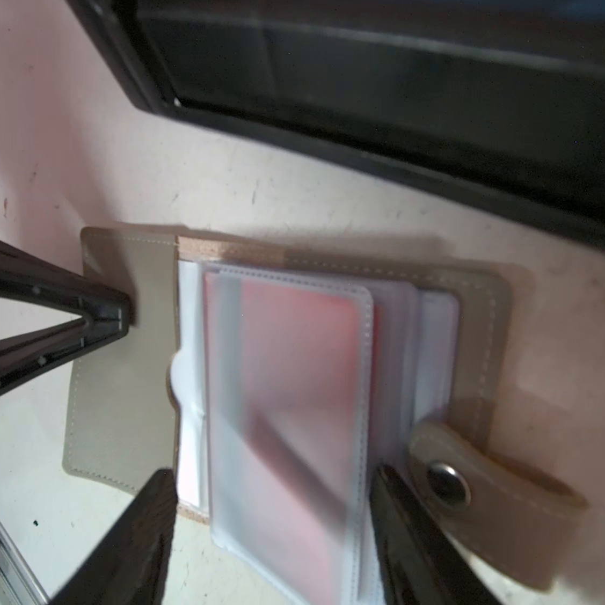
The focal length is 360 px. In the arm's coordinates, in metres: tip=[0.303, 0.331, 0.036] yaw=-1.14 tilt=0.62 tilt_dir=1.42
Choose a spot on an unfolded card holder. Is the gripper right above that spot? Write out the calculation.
Unfolded card holder: pixel (117, 407)
Where the gripper would land: (298, 463)
Error right in the image ≈ -0.095 m
Error up in the image ≈ -0.011 m (measured parallel to the ground, though from here the point appears above the landing spot)
Image right, in the arm's axes = (cos(yaw), sin(yaw)) = (cos(-1.14), sin(-1.14)) = (0.418, -0.909)
Image up, in the arm's axes = (-sin(yaw), cos(yaw)) = (0.909, 0.418)
Move = error right × image right + error up × image up = -0.095 × (0.418, -0.909) + (-0.011) × (0.909, 0.418) = (-0.050, 0.082) m
Goal = tip + move = (0.303, 0.331) + (-0.050, 0.082) = (0.253, 0.413) m
Length of the move = √((-0.050)² + 0.082²) = 0.096 m
Lined up (within 0.02 m)? 0.096 ≥ 0.02, so no
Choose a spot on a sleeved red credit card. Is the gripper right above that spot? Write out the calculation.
Sleeved red credit card: pixel (307, 362)
Where the gripper would land: (298, 463)
Error right in the image ≈ 0.004 m
Error up in the image ≈ 0.029 m
Image right, in the arm's axes = (cos(yaw), sin(yaw)) = (cos(-1.14), sin(-1.14)) = (0.418, -0.909)
Image up, in the arm's axes = (-sin(yaw), cos(yaw)) = (0.909, 0.418)
Move = error right × image right + error up × image up = 0.004 × (0.418, -0.909) + 0.029 × (0.909, 0.418) = (0.028, 0.008) m
Goal = tip + move = (0.303, 0.331) + (0.028, 0.008) = (0.331, 0.339) m
Length of the move = √(0.028² + 0.008²) = 0.029 m
Lined up (within 0.02 m)? 0.029 ≥ 0.02, so no
